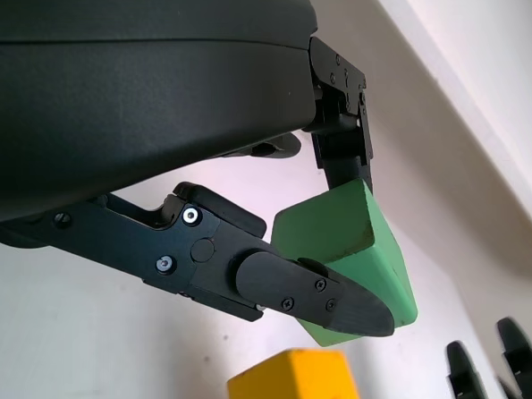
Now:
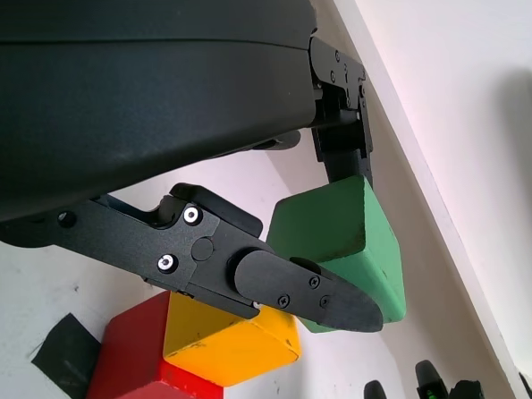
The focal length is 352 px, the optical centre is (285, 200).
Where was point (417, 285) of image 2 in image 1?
[474, 199]
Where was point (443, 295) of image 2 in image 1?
[503, 202]
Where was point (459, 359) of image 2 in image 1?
[528, 255]
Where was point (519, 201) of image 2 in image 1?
out of view
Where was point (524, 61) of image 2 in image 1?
out of view
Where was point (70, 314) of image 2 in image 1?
out of view
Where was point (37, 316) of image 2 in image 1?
out of view
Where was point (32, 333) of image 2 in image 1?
out of view
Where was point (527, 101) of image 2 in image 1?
out of view
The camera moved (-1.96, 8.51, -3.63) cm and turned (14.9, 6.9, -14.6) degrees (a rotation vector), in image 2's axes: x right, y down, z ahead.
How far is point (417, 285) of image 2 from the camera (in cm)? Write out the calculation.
In image 1: (474, 199)
Lens distortion: small
Without the rotation = (474, 199) rotated by (-14.9, -6.9, 14.6) degrees = (413, 332)
Parallax in y = 332 - 285 = 47 px
Pixels from centre = 332 - 200 = 132 px
Depth = (focal length × move down - pixels from centre × move ahead) / parallax = (352 × 8.51 - 132 × (-3.63)) / 47 = (2995.52 - (-479.16)) / 47 = 3474.68 / 47 = 73.9 cm
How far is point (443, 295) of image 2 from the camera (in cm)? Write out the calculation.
In image 1: (503, 202)
Lens distortion: small
Without the rotation = (503, 202) rotated by (-14.9, -6.9, 14.6) degrees = (439, 342)
Parallax in y = 342 - 295 = 47 px
Pixels from centre = 342 - 200 = 142 px
Depth = (focal length × move down - pixels from centre × move ahead) / parallax = (352 × 8.51 - 142 × (-3.63)) / 47 = (2995.52 - (-515.46)) / 47 = 3510.98 / 47 = 74.7 cm
